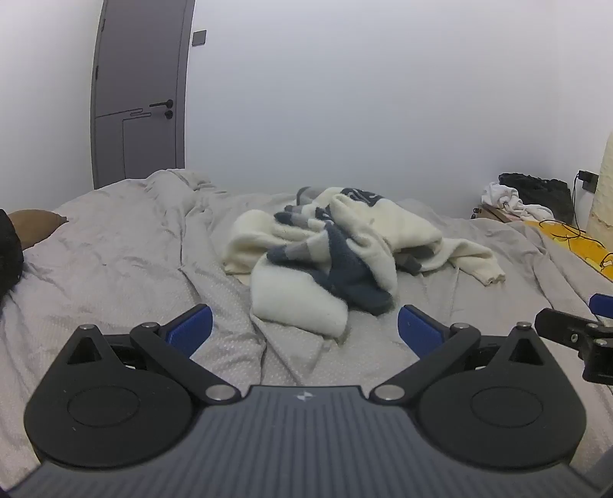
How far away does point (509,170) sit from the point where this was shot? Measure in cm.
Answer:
It's about 109.9 centimeters away.
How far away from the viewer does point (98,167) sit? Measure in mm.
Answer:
Close to 1727 millimeters.
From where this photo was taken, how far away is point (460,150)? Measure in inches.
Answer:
Estimated at 44.3 inches.
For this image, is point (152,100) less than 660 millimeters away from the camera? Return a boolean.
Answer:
false
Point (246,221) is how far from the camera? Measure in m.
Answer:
About 0.497 meters.
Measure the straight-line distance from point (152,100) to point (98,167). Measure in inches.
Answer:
Around 29.9 inches, point to point.
